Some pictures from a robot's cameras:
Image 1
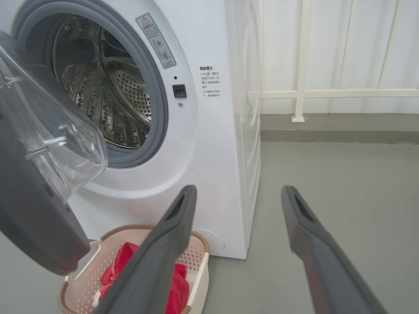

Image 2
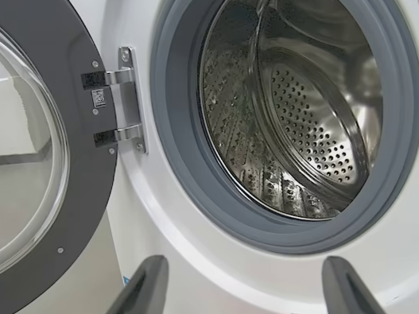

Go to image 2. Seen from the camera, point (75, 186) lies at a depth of forty-nine centimetres.
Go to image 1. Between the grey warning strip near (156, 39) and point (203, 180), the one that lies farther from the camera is point (203, 180).
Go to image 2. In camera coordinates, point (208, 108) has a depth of fifty-eight centimetres.
